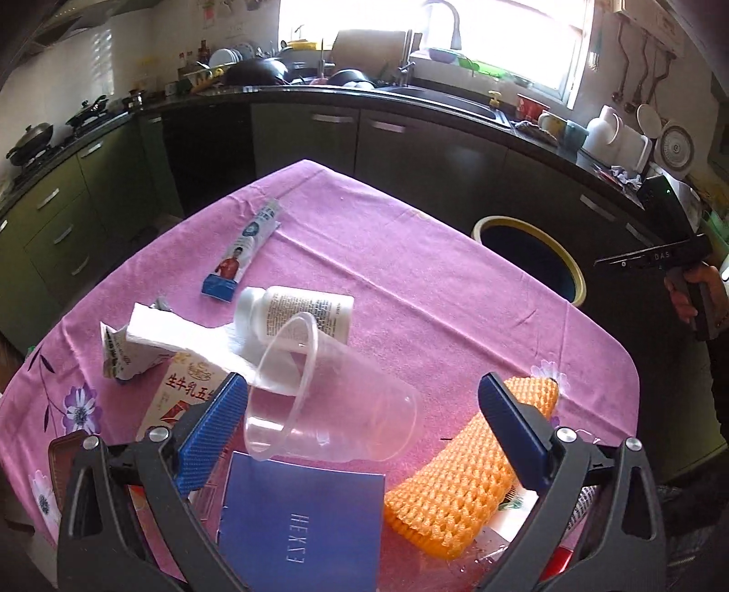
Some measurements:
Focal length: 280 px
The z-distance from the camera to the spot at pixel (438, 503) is 10.5cm.
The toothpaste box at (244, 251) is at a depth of 24.8cm.
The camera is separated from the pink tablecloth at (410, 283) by 27.0cm.
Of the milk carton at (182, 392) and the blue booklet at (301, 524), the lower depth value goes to the blue booklet.
